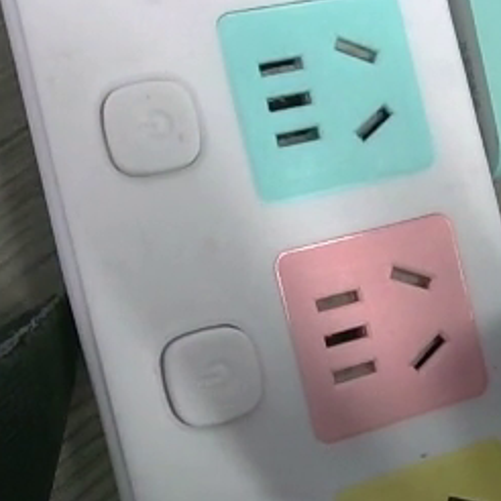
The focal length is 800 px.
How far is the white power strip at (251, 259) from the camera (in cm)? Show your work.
Real size ≈ 7.5 cm
Opposite edges: (71, 303), (495, 202)
Size in the image = √((495 - 71)² + (303 - 202)²) = 436 px
Distance = focal length · real size / size in the image = 800 · 7.5 / 436 = 13.8 cm
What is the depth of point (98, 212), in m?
0.126
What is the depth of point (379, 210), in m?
0.139
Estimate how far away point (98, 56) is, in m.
0.127
